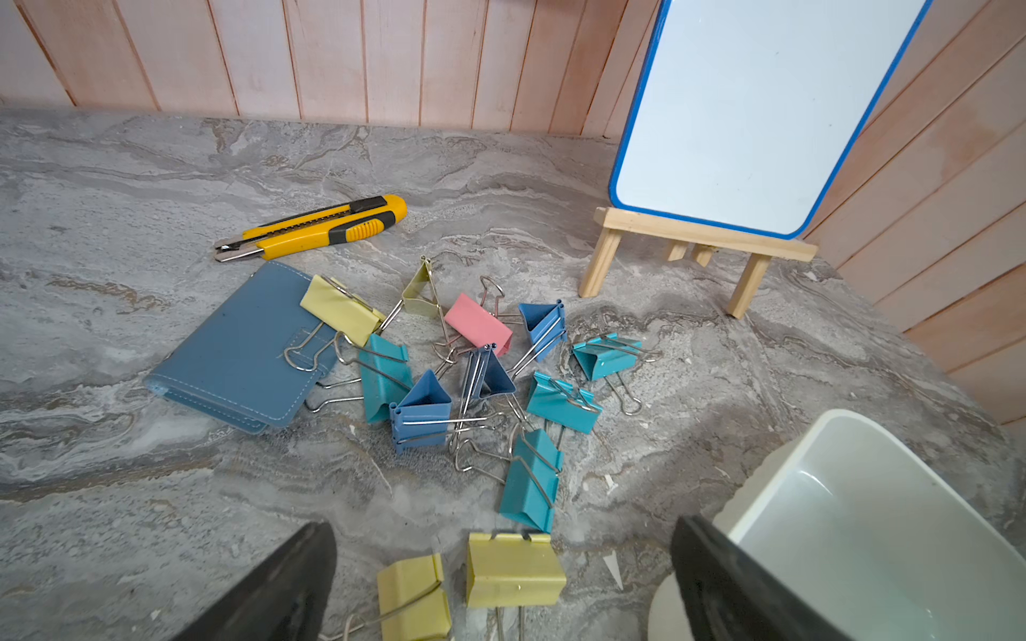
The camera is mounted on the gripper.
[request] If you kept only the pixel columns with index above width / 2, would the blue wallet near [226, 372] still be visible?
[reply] no
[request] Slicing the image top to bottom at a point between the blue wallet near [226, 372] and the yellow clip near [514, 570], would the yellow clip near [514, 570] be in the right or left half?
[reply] right
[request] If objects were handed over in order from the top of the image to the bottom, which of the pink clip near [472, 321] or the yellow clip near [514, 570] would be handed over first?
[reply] the pink clip
